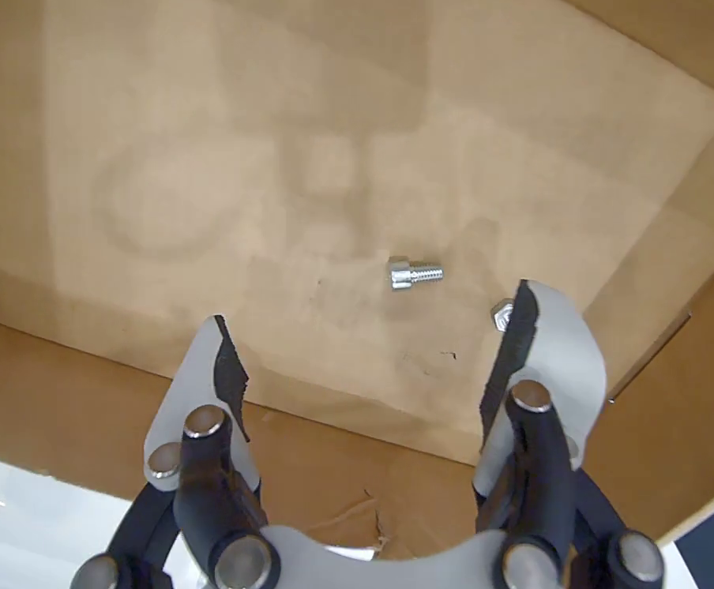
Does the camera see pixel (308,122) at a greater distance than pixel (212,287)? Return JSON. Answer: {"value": false}
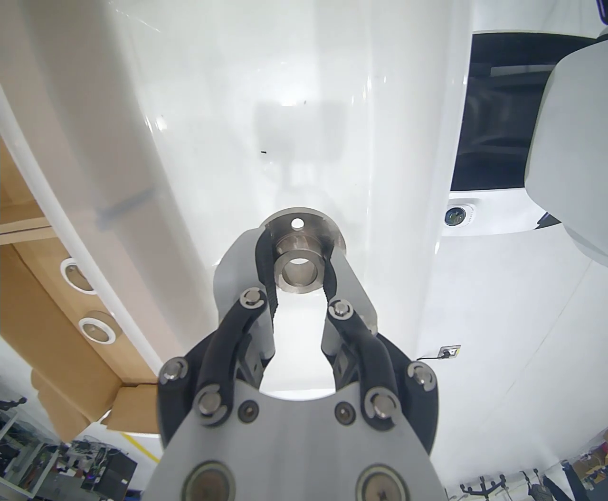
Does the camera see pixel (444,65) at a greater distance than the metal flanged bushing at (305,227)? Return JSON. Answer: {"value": true}
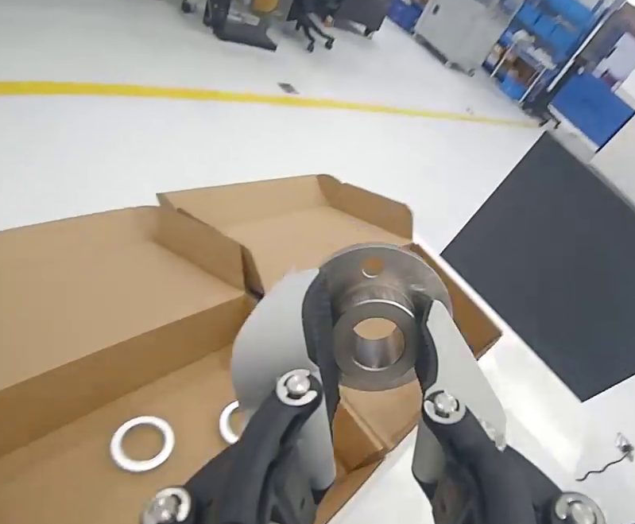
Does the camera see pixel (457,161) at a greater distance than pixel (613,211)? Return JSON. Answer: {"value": true}
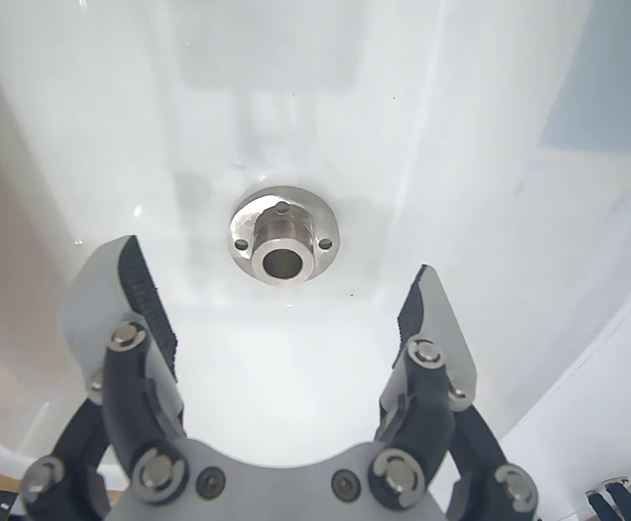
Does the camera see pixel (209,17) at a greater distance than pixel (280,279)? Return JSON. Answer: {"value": false}
